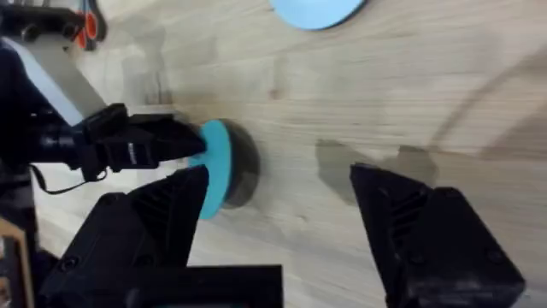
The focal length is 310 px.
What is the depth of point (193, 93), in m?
0.400
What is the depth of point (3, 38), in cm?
28.9
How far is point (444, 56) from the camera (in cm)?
23.2
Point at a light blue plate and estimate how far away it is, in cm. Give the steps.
Position in the image: (215, 157)
Edge pixels: (210, 121), (210, 217)
Size in pixels = 217 − 121 = 96 px
Physical size ≈ 11.3 cm
Distance from the camera = focal length × physical size ÷ size in pixels = 310 × 11.3 ÷ 96 = 36.5 cm
